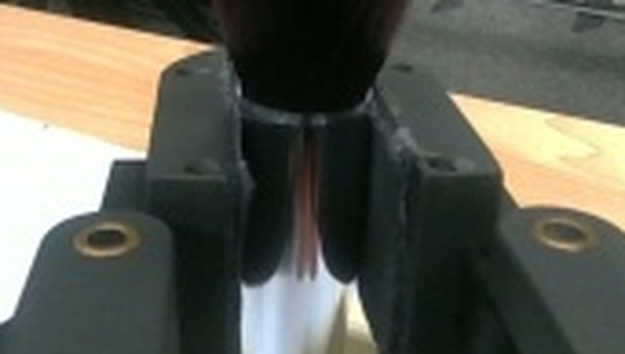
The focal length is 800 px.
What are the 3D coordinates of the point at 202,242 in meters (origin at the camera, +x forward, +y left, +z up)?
(0.082, 0.012, -0.007)

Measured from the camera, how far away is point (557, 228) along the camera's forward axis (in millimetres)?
82

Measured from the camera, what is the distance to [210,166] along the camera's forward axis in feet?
0.270

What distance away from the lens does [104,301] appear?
6.7cm

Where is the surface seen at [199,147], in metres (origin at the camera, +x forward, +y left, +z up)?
(0.085, 0.012, 0.003)

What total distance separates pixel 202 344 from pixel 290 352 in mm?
20

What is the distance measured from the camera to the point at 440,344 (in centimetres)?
8.9

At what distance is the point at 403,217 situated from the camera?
8.5 centimetres

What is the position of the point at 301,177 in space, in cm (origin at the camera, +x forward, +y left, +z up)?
(9.3, 0.2, 0.0)

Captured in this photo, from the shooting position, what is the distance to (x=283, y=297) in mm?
100

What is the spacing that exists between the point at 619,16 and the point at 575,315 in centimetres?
155.9

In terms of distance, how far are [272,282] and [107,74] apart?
1.156ft

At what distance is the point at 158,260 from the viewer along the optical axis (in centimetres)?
7.3

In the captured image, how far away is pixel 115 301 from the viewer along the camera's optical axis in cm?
6.7

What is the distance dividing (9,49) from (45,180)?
154mm

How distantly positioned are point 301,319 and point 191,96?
3.1 centimetres

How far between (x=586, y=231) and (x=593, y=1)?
1.582 meters

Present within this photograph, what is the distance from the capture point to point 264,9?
8.7 centimetres
